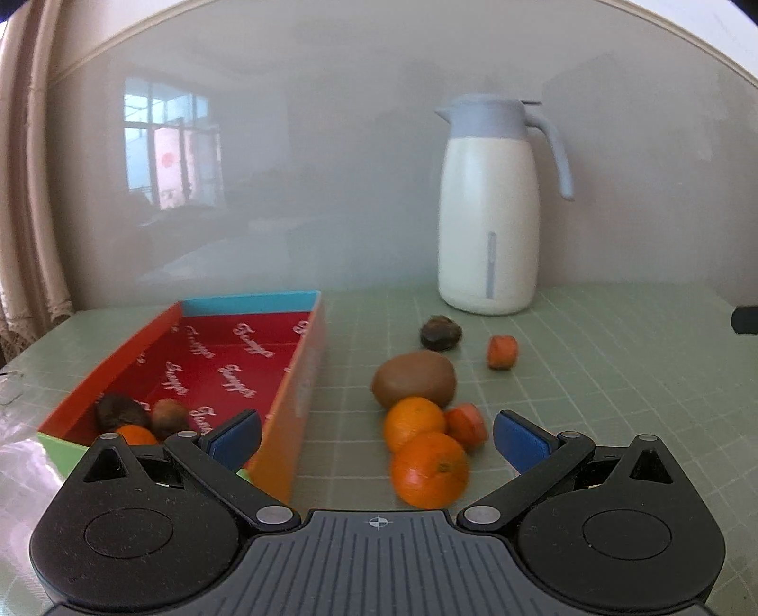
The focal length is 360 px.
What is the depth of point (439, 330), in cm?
34.1
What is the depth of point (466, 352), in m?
0.342
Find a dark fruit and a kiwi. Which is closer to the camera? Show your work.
Dark fruit: at (441, 333), depth ≈ 34.0 cm
Kiwi: at (415, 379), depth ≈ 23.8 cm
Comparison: 23.8 < 34.0
Answer: kiwi
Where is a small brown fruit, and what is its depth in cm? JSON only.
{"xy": [168, 415], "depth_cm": 21.5}
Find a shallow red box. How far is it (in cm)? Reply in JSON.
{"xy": [237, 356], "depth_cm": 34.9}
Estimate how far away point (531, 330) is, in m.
0.376
